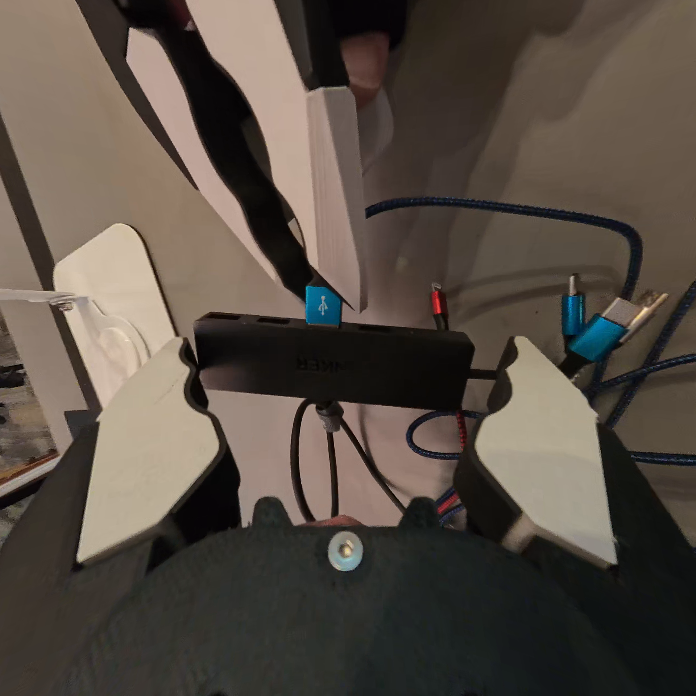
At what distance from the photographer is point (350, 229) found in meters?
0.086

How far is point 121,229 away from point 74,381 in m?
0.230

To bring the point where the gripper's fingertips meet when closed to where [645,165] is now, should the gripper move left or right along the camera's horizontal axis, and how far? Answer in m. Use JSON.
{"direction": "right", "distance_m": 0.123}

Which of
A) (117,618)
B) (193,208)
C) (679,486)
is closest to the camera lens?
(117,618)

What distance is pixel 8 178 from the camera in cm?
31.6

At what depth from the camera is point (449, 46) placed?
0.451 ft

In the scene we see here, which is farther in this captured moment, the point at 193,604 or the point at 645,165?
the point at 645,165

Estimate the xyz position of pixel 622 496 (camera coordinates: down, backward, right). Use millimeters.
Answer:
(31, -60, 57)

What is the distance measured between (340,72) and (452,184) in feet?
0.334

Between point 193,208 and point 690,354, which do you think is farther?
point 193,208

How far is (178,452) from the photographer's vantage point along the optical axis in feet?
0.227

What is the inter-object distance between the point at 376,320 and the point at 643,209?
0.428 ft

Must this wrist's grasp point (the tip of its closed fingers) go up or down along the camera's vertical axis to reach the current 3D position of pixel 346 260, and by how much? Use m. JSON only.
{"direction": "up", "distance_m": 0.017}

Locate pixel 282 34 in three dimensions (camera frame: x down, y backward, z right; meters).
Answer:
(-0.065, -0.060, -0.013)

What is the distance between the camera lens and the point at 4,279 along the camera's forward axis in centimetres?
37.6

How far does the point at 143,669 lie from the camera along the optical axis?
0.038 metres

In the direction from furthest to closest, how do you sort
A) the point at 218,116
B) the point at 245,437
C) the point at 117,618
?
the point at 245,437 → the point at 218,116 → the point at 117,618

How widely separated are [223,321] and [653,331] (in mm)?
187

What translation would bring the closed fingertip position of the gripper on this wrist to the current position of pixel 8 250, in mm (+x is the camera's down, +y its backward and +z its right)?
(-108, -211, -412)

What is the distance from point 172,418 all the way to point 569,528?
0.093m

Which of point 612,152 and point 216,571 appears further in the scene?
point 612,152

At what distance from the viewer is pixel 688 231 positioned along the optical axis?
120mm

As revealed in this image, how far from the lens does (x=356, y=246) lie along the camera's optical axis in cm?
9.0

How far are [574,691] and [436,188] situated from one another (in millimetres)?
174

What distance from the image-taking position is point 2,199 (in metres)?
0.332

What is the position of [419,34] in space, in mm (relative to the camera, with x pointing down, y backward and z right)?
(-151, -141, 35)

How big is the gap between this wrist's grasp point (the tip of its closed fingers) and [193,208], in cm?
17.2
